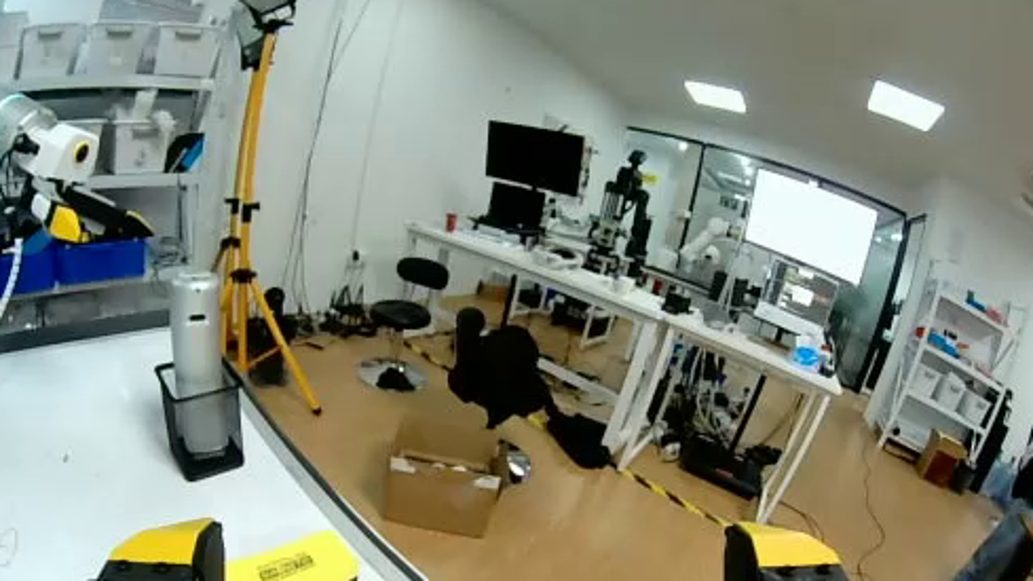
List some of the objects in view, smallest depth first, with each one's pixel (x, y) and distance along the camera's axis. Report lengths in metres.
1. black mesh pen holder: [203, 432]; 0.365 m
2. white storage bin: [184, 49]; 1.264 m
3. cardboard box: [440, 474]; 1.295 m
4. white storage bin: [138, 146]; 1.308 m
5. yellow tripod: [239, 279]; 1.681 m
6. black stool: [393, 372]; 2.268 m
7. black monitor: [543, 159]; 2.348 m

